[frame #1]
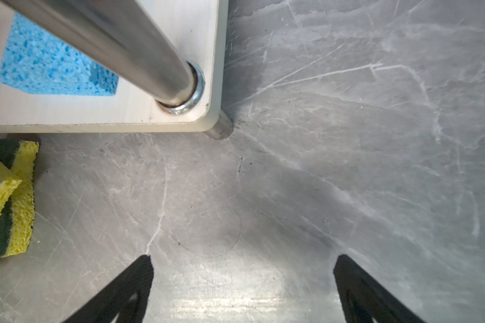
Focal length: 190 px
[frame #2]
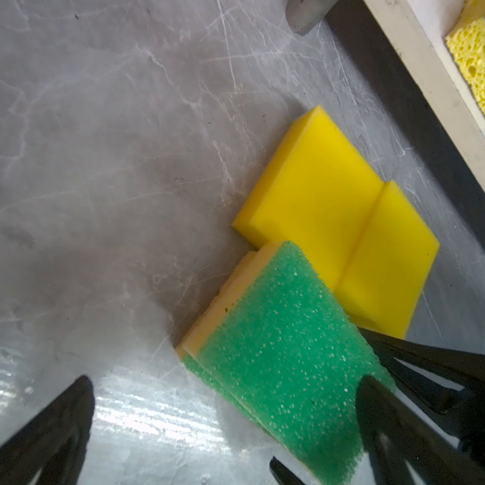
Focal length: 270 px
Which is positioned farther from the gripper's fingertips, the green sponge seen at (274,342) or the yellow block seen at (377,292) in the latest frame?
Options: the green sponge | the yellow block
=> the yellow block
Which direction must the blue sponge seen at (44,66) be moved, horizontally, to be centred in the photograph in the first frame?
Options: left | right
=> right
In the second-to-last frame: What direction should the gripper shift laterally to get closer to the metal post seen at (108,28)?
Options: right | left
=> left
